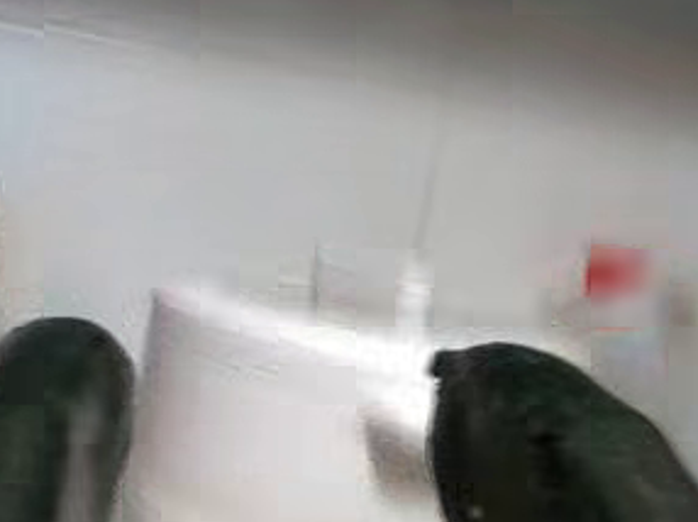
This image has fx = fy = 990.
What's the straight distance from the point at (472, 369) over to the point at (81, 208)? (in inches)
19.5 inches.
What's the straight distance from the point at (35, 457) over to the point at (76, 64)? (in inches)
20.5 inches.
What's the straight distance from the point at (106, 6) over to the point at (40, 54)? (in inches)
1.9 inches.
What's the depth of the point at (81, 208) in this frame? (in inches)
21.9 inches.
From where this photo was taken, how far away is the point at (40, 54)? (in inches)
21.4 inches.
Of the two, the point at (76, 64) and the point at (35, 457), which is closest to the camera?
The point at (35, 457).
